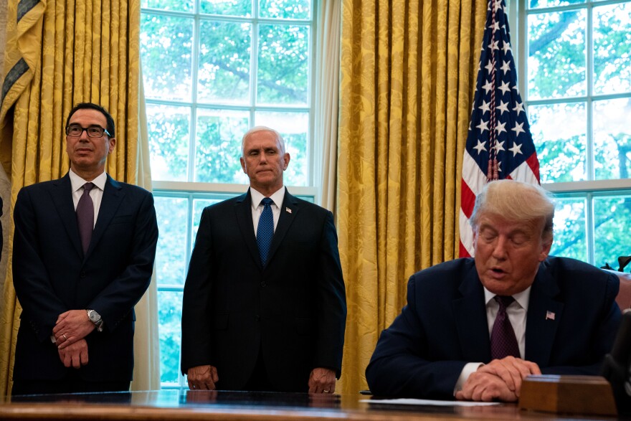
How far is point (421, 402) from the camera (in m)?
1.615
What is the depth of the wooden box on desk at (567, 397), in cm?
135.7
